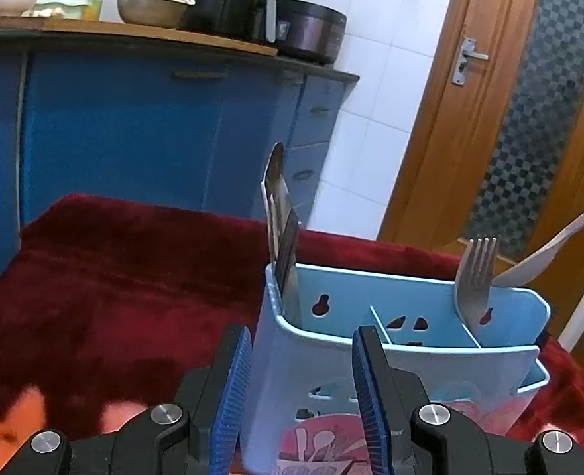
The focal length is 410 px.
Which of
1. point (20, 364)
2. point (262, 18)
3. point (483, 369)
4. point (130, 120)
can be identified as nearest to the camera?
point (483, 369)

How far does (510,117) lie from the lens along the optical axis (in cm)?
125.0

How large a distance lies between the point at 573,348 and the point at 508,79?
101.7cm

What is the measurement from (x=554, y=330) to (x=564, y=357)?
1279 millimetres

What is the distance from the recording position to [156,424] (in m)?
0.077

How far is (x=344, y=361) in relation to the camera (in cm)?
16.7

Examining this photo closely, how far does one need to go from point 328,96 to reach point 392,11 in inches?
16.68

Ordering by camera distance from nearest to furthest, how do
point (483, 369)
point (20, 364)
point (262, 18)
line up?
point (483, 369)
point (20, 364)
point (262, 18)

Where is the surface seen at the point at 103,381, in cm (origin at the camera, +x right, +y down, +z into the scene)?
(-12.3, 9.4, 23.6)

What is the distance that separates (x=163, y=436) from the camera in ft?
0.242

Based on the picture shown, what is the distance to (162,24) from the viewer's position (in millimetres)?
823

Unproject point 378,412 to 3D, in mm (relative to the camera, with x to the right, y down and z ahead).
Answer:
(18, 37, 79)

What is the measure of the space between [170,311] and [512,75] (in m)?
1.384

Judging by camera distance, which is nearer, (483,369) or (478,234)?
(483,369)

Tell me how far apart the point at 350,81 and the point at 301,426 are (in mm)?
1447

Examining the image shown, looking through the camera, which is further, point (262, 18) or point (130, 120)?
point (262, 18)

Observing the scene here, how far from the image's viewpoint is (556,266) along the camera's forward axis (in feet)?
4.248

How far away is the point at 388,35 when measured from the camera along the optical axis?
1344 millimetres

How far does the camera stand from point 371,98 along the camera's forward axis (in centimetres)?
144.7

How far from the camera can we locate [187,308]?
319mm

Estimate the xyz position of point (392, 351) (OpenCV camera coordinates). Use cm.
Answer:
(4.2, 4.8, 16.4)

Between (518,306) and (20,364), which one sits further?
(518,306)

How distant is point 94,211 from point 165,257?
0.387 feet
